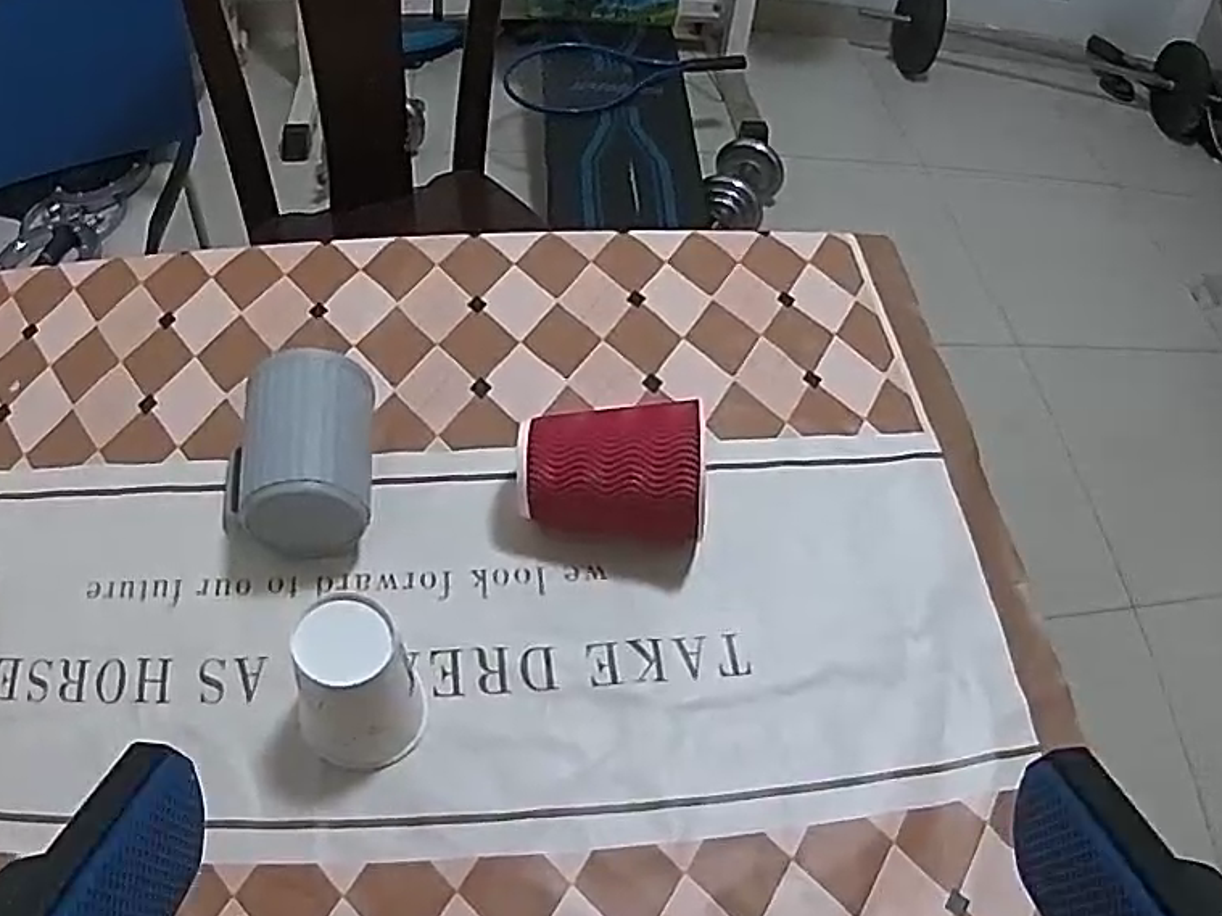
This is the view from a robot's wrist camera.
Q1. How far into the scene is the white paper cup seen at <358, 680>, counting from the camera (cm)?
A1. 44.4 cm

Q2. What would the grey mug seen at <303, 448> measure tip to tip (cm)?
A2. 12.5 cm

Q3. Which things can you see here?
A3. grey mug, red cup, white cup, tablecloth, chair, racket, dumbbell, weight plates

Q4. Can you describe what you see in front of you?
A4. A table with a diamond-patterned cloth holds three drinking vessels, one of them lying on its side, with a wooden chair and exercise equipment on the tiled floor behind it.

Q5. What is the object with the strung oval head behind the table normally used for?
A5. hitting a ball or shuttlecock

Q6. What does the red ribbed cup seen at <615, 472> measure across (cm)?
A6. 10.5 cm

